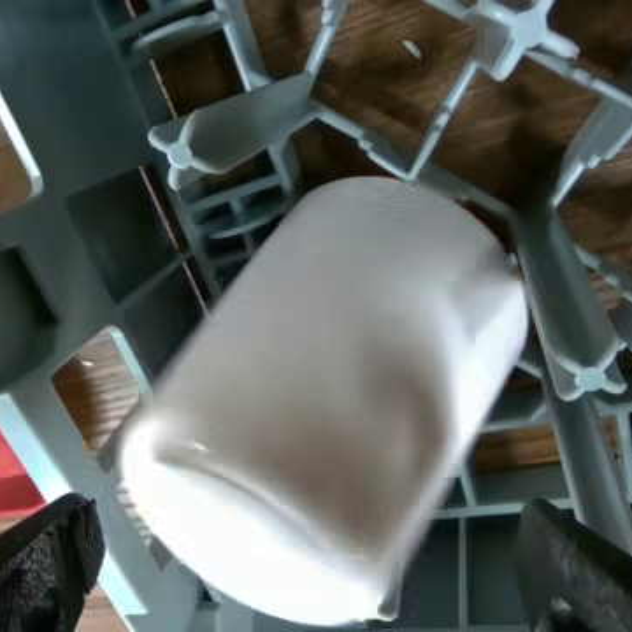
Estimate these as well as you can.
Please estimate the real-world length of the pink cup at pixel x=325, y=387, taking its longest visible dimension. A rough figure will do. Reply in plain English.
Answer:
Around 101 millimeters long.
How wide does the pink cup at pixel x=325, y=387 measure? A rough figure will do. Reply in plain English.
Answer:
About 63 millimeters across.
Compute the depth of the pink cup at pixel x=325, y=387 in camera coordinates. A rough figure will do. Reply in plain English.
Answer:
About 103 millimeters from the camera.
